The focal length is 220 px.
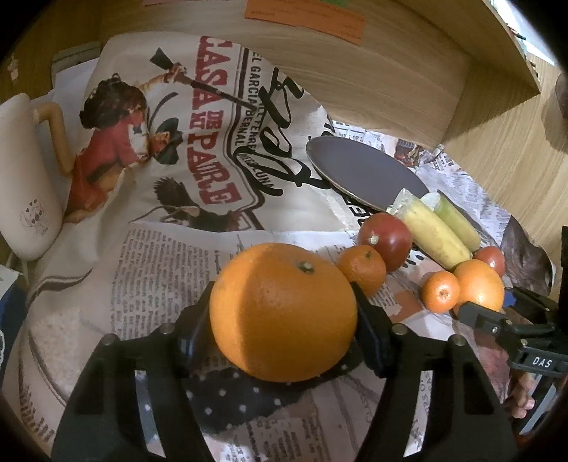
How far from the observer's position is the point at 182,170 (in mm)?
213

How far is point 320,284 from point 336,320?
0.59 inches

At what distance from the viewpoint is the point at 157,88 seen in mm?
173

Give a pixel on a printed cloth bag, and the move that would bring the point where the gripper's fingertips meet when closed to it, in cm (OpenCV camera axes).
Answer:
[185,149], offset (-11.3, -12.5, 8.9)

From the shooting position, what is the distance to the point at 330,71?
303mm

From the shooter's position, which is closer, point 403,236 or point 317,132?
point 403,236

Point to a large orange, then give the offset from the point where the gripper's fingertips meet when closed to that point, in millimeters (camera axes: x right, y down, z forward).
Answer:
(284, 309), offset (0, -8, -60)

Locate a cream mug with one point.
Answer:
(25, 177)

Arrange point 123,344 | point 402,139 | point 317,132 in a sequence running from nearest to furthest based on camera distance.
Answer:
point 123,344 < point 317,132 < point 402,139

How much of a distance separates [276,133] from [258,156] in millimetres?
56

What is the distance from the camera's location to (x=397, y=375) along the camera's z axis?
1.92 inches

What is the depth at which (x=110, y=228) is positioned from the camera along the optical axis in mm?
127

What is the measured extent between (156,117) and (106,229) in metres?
0.143

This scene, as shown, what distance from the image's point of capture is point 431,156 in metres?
0.440

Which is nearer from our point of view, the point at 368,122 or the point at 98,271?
the point at 98,271

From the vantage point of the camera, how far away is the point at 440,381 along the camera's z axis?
0.172 ft

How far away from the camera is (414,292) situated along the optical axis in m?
0.155

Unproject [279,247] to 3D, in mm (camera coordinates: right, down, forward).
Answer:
(-2, 8, 93)

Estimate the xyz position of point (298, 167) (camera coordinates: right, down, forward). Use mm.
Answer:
(18, -76, 262)

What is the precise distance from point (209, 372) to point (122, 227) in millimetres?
120
